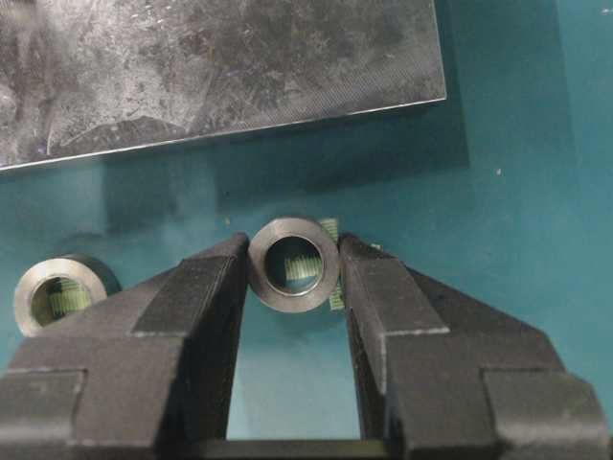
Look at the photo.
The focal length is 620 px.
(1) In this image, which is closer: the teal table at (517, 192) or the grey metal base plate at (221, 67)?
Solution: the grey metal base plate
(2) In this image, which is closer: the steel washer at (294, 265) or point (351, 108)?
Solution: point (351, 108)
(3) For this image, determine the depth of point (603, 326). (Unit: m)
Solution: 0.174 metres
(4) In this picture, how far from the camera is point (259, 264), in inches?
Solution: 6.6 inches
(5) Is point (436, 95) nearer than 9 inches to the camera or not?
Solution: yes
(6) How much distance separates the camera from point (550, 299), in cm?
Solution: 17.3 centimetres
